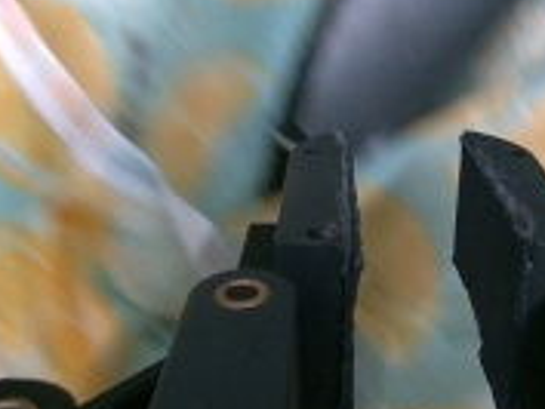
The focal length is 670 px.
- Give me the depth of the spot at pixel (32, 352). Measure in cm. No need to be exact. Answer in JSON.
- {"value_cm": 18}
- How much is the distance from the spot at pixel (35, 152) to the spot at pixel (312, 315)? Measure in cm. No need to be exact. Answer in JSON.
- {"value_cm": 13}
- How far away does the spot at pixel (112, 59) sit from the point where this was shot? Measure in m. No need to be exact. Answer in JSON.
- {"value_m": 0.19}
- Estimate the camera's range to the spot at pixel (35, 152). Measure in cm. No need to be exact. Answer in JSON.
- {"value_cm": 19}
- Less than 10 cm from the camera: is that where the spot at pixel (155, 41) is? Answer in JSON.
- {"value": false}
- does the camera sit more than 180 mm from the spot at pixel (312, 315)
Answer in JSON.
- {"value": false}
